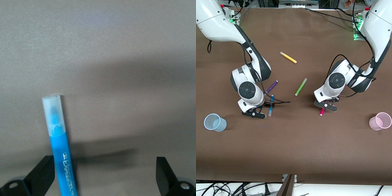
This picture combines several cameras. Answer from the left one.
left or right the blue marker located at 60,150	Left
